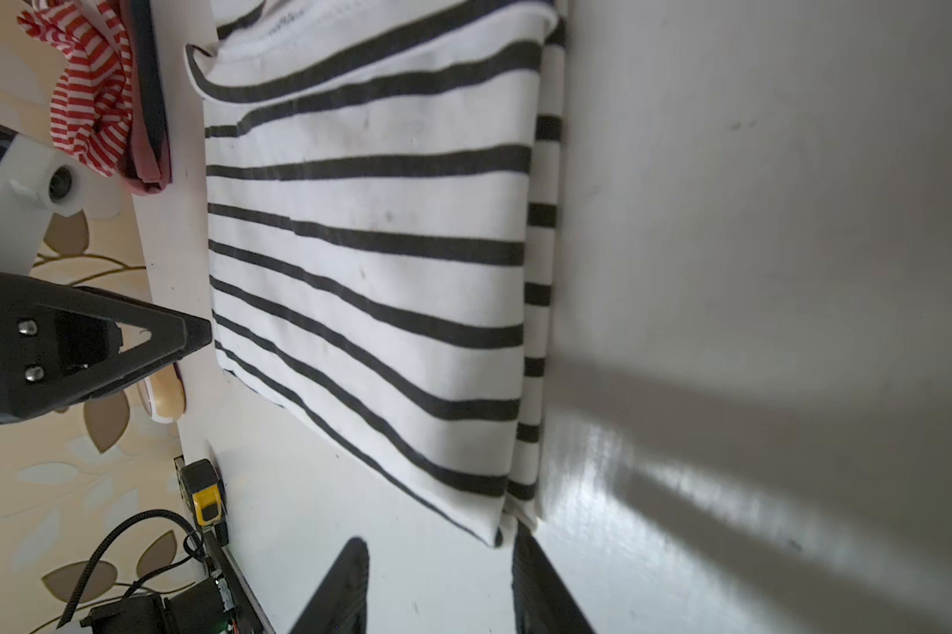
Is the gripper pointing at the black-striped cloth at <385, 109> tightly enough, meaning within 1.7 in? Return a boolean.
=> False
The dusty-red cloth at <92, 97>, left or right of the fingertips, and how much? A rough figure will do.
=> Left: 11 in
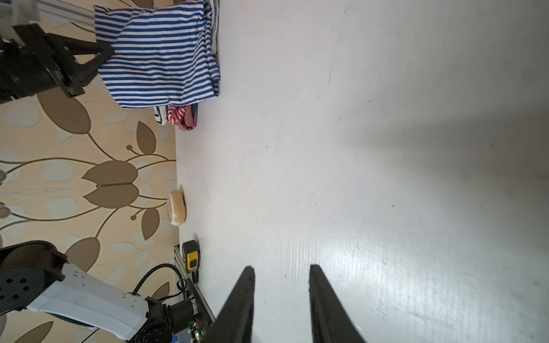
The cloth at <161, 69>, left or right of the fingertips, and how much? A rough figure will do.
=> Left: 9 in
